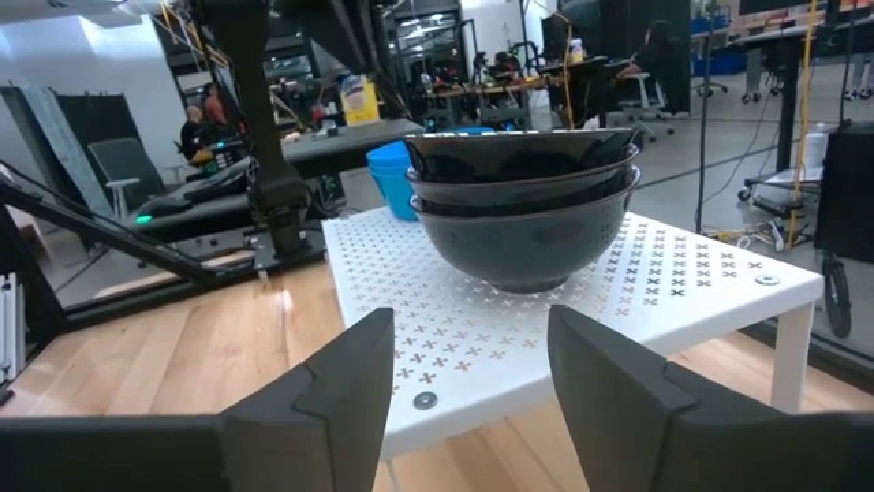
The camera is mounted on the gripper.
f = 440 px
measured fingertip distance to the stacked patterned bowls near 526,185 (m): 0.089
